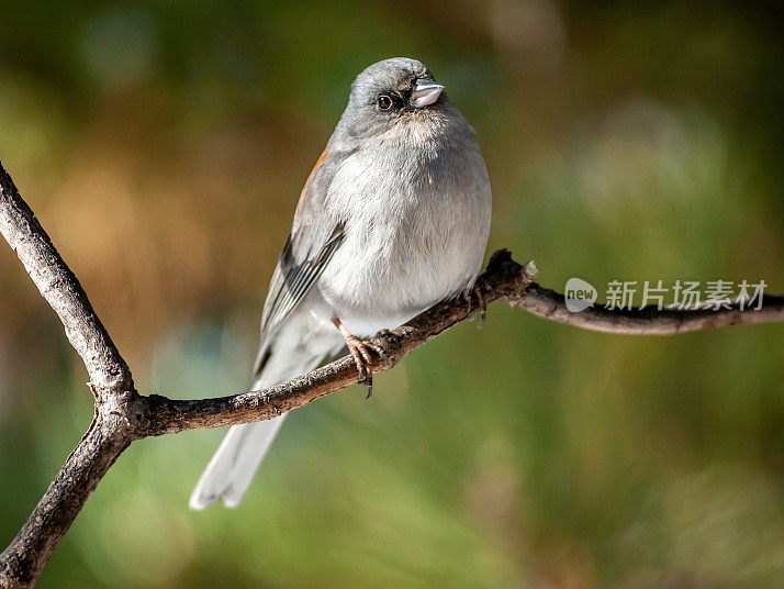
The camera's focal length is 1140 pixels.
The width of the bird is five centimetres.
